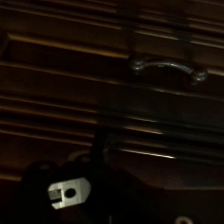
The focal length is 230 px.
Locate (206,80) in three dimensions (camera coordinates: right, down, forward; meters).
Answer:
(0.121, -0.041, 0.286)

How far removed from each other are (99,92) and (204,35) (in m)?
0.175

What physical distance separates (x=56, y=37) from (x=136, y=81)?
0.116m

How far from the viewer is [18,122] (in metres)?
0.241

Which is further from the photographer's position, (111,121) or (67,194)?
(111,121)

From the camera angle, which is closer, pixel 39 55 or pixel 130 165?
pixel 130 165

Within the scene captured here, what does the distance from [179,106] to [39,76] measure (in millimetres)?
167

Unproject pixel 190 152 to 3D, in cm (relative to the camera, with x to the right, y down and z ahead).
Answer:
(8.5, 4.4, 24.2)

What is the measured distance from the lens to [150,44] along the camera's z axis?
0.300m

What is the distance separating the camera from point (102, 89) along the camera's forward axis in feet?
0.875

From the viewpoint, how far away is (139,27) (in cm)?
31.1

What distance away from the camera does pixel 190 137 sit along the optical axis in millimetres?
248

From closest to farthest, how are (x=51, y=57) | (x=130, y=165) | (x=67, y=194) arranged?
1. (x=67, y=194)
2. (x=130, y=165)
3. (x=51, y=57)

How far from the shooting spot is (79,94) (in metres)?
0.262

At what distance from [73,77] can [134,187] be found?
20.3 cm

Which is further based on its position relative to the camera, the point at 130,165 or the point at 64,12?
the point at 64,12

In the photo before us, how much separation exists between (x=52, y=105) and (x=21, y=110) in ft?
0.104

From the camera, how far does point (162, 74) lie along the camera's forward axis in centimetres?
28.5

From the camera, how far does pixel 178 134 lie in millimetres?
249

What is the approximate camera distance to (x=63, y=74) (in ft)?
0.893

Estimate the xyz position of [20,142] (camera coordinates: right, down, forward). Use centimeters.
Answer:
(-9.1, 3.0, 23.3)

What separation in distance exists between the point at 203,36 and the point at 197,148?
6.43 inches

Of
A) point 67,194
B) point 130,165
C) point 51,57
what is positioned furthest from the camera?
point 51,57
